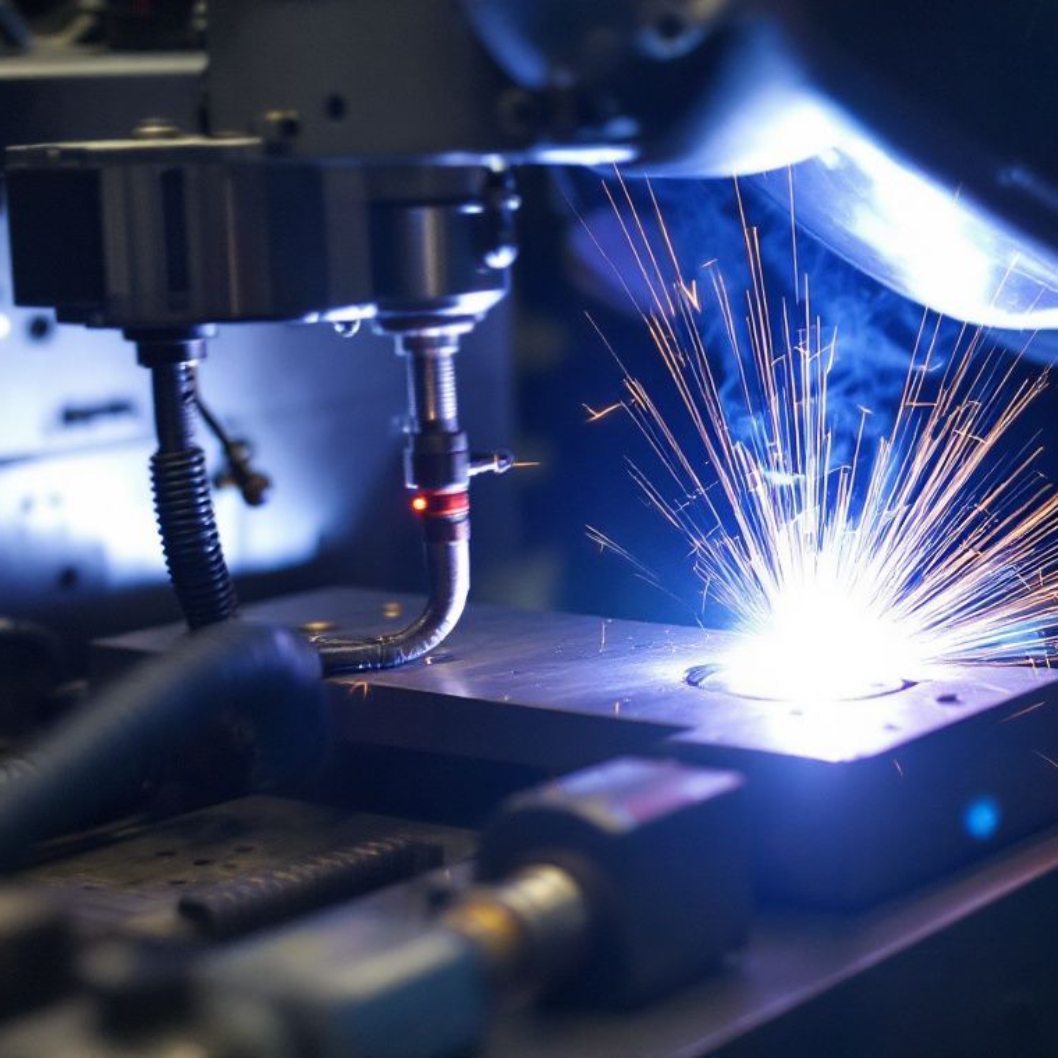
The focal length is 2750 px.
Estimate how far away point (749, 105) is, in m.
0.827
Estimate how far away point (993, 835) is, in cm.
89.7
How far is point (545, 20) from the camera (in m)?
0.811
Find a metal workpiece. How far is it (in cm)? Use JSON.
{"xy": [791, 755], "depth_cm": 84.4}
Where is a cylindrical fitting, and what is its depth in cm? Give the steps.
Position in the image: (526, 926)
Edges: (443, 923), (592, 926)
Span in the image = √((592 − 443)² + (926 − 923)²) = 149 px
Actual span ≈ 4.1 cm
Distance from the camera = focal length × actual span ÷ span in the image = 2750 × 4.1 ÷ 149 = 75.7 cm
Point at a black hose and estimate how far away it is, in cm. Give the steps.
Position in the image: (187, 499)
Edges: (164, 362), (203, 624)
Span in the image = √((203 − 164)² + (624 − 362)²) = 265 px
Actual span ≈ 9.2 cm
Distance from the camera = focal length × actual span ÷ span in the image = 2750 × 9.2 ÷ 265 = 95.5 cm
